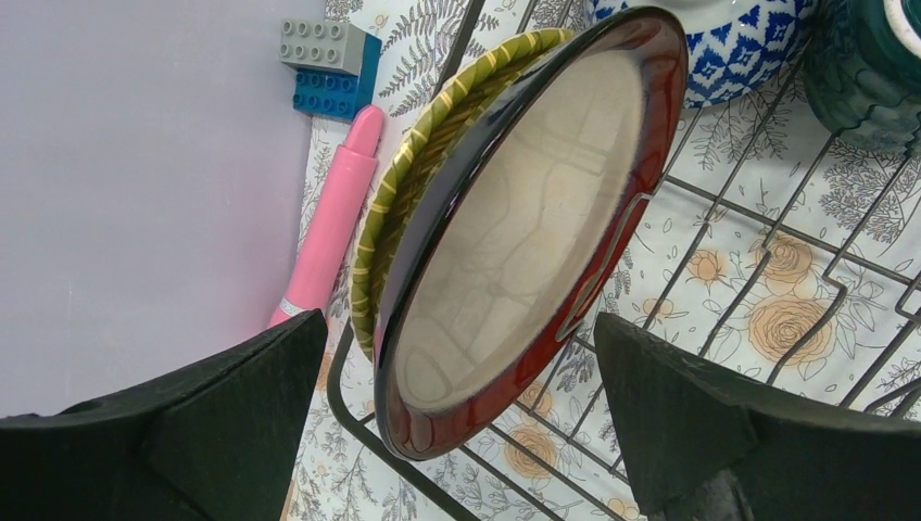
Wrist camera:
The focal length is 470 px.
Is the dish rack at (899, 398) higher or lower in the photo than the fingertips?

The dish rack at (899, 398) is lower in the photo.

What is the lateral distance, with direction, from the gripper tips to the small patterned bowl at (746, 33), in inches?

Close to 5.0 in right.

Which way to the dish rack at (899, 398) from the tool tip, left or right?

Right, I think.

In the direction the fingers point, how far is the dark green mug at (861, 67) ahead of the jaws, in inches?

That'd be 2.9 in.

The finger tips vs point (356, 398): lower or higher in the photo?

The finger tips are higher in the photo.

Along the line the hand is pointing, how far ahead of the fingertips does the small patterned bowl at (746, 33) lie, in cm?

12.6 cm from the fingertips.

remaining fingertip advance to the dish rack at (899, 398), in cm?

Something like 1.9 cm.

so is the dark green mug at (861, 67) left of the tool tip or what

no

